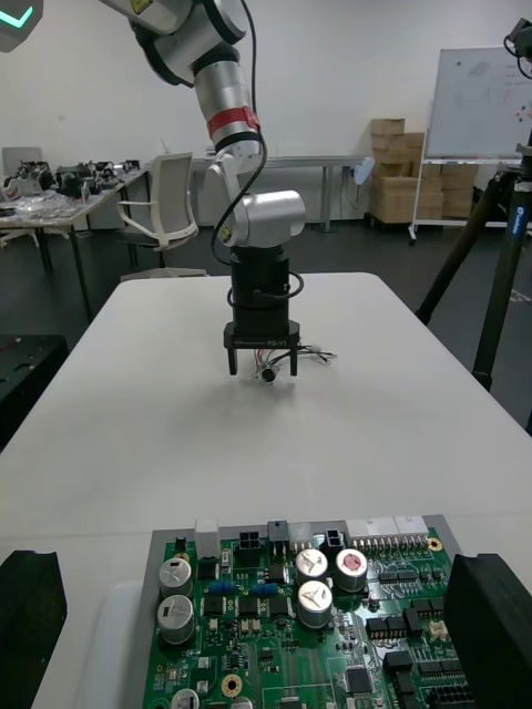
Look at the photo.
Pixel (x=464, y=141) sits 383 centimetres from the camera.
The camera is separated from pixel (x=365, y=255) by 401 centimetres.
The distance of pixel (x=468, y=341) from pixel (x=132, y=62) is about 428 centimetres.
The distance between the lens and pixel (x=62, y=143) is 470 centimetres.
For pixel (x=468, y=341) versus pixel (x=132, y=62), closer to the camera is pixel (x=468, y=341).
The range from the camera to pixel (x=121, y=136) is 469 centimetres.
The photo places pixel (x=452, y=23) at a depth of 434 centimetres.
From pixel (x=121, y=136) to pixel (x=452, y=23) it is 360 centimetres.
